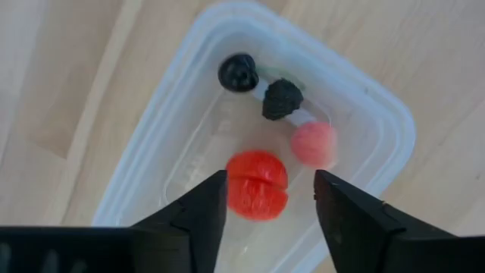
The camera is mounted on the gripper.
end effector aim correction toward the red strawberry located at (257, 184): 0.3 cm left / 2.1 cm down
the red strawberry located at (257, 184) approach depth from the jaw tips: 3.3 cm
